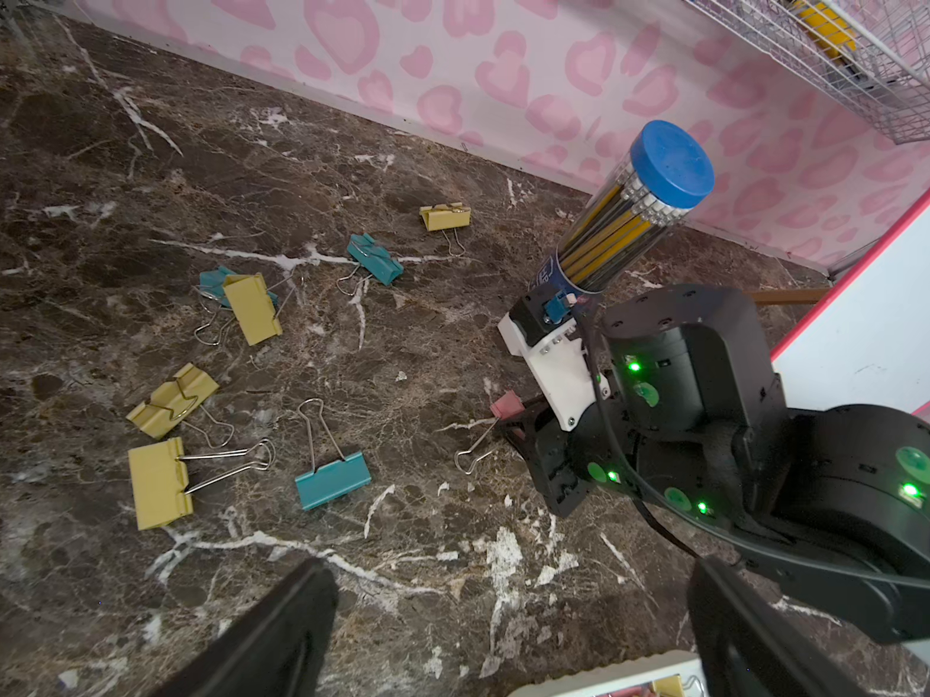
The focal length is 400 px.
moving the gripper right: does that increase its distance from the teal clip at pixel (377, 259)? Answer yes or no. yes
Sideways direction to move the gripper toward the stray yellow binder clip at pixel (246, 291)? left
